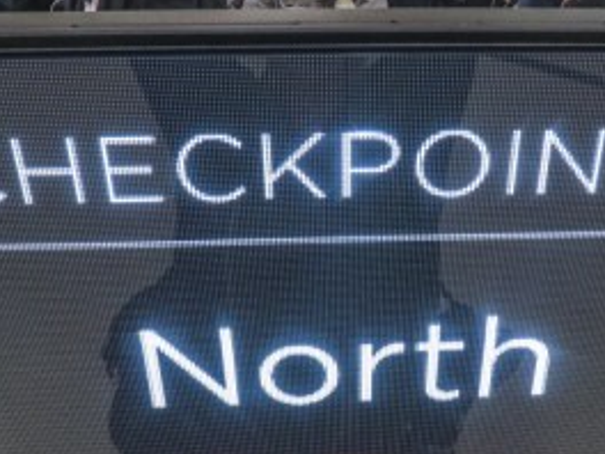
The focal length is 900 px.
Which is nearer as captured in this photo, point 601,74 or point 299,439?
point 601,74

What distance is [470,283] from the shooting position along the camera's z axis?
42.4 inches

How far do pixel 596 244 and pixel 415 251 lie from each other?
0.21m

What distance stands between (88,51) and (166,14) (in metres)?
0.08

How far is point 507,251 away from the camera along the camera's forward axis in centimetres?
105

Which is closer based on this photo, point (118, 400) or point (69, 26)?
point (69, 26)

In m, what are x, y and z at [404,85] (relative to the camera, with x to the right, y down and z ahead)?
(0.11, -0.15, 0.92)

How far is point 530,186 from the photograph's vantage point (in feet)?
3.26

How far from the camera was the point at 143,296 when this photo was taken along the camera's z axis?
106cm

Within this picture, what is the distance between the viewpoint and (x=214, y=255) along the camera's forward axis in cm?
103

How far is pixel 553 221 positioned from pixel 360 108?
10.8 inches

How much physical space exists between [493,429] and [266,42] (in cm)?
64

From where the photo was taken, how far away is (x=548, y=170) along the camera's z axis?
98cm

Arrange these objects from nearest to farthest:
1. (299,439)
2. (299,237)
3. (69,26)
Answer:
(69,26) → (299,237) → (299,439)

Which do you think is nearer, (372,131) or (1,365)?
(372,131)

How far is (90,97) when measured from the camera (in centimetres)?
90

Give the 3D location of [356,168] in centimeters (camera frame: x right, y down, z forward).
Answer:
(6, -6, 97)

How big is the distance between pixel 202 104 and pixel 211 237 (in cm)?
17

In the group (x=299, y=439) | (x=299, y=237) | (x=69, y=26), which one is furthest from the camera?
(x=299, y=439)

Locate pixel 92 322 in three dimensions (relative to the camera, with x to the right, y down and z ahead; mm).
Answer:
(-245, 110, 1079)

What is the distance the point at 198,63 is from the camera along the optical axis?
2.92ft

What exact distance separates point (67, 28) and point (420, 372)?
61 cm

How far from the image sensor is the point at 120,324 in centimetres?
109
